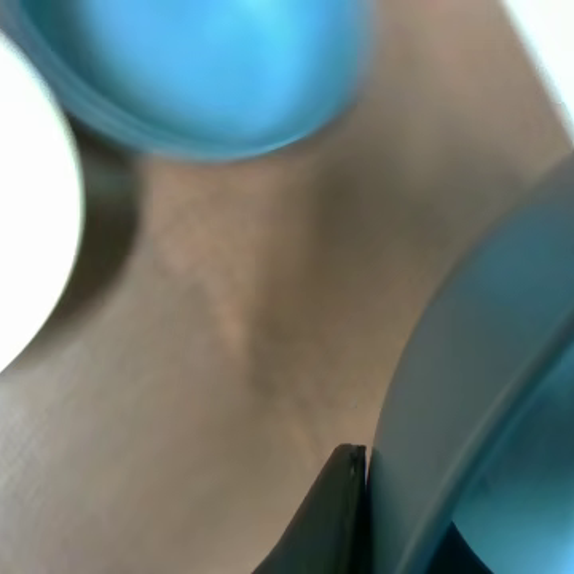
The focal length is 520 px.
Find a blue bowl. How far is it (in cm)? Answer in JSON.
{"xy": [200, 78], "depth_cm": 29.3}
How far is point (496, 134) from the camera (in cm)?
40.5
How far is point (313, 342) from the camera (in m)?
0.316
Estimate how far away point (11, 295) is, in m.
0.220
